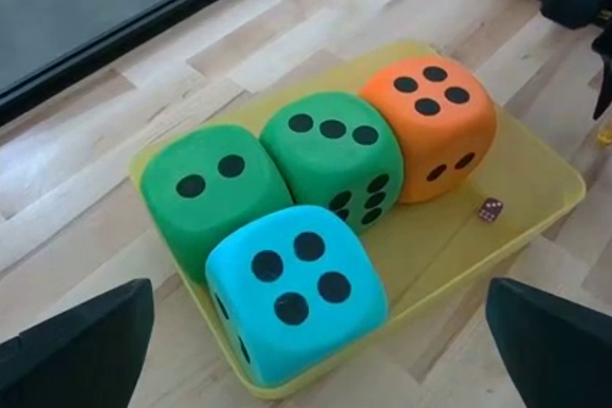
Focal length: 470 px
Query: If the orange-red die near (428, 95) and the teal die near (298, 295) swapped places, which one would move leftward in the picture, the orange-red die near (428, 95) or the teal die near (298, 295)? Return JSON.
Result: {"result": "the orange-red die"}
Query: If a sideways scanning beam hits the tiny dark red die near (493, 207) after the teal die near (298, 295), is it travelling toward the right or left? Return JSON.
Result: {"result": "right"}
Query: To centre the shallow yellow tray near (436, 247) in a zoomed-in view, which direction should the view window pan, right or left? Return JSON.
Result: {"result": "right"}
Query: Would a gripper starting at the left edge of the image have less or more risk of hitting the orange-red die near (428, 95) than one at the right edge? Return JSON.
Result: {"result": "less"}
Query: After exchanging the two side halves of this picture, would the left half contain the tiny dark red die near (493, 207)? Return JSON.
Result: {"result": "yes"}
